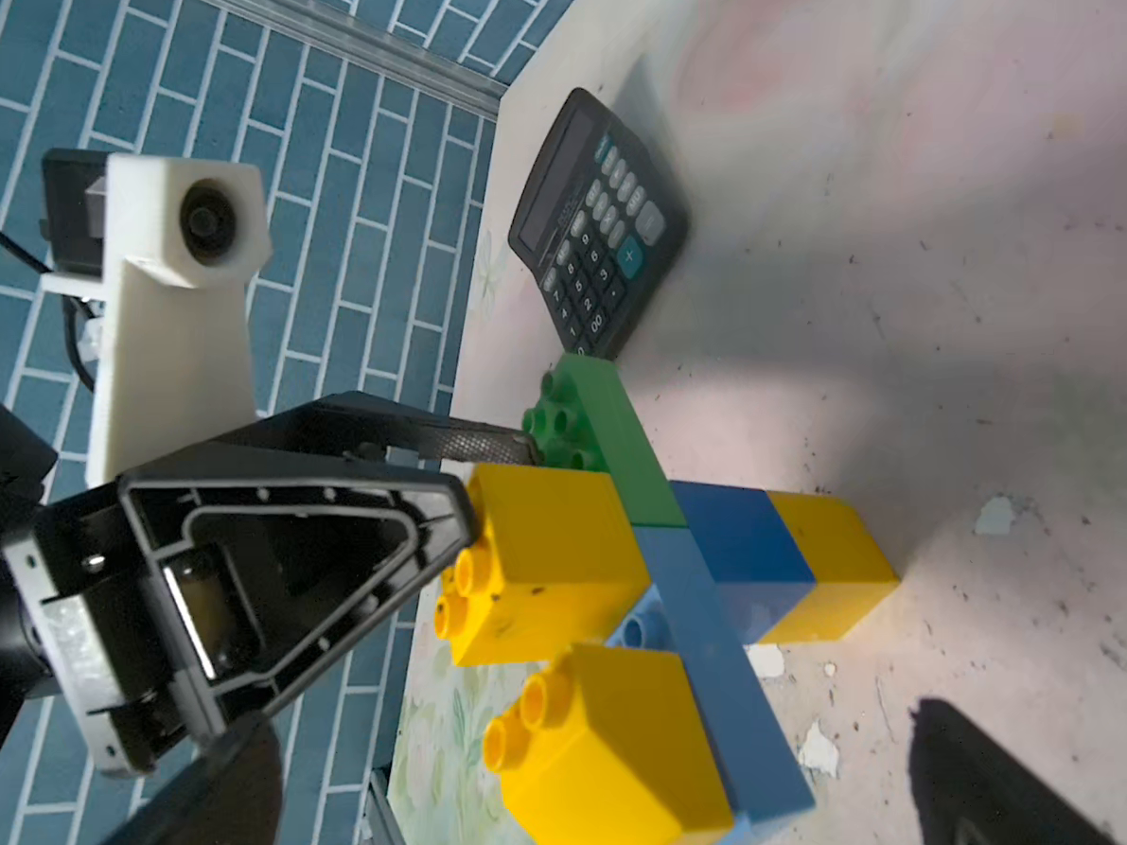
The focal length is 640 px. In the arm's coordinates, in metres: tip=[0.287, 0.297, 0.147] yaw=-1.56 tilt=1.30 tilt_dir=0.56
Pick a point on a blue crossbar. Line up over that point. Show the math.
Blue crossbar: at (722, 664)
Spot straight below the gripper: (1090, 739)
Gap right in the picture ≈ -0.025 m
Gap up in the picture ≈ 0.012 m
Picture right, in the arm's axes = (cos(yaw), sin(yaw)) = (cos(-1.56), sin(-1.56)) = (0.011, -1.000)
Picture up, in the arm's axes = (-sin(yaw), cos(yaw)) = (1.000, 0.011)
Move = gap right × picture right + gap up × picture up = -0.025 × (0.011, -1.000) + 0.012 × (1.000, 0.011) = (0.012, 0.025) m
Target = tip + move = (0.287, 0.297) + (0.012, 0.025) = (0.299, 0.322) m
Distance to move = √(0.012² + 0.025²) = 0.028 m
Already lined up (within 0.02 m)? 0.028 ≥ 0.02, so no
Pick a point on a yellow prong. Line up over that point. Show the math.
Yellow prong: at (546, 555)
Spot straight below the gripper: (1090, 739)
Gap right in the picture ≈ -0.036 m
Gap up in the picture ≈ 0.032 m
Picture right, in the arm's axes = (cos(yaw), sin(yaw)) = (cos(-1.56), sin(-1.56)) = (0.011, -1.000)
Picture up, in the arm's axes = (-sin(yaw), cos(yaw)) = (1.000, 0.011)
Move = gap right × picture right + gap up × picture up = -0.036 × (0.011, -1.000) + 0.032 × (1.000, 0.011) = (0.032, 0.036) m
Target = tip + move = (0.287, 0.297) + (0.032, 0.036) = (0.319, 0.333) m
Distance to move = √(0.032² + 0.036²) = 0.048 m
Already lined up (within 0.02 m)? 0.048 ≥ 0.02, so no
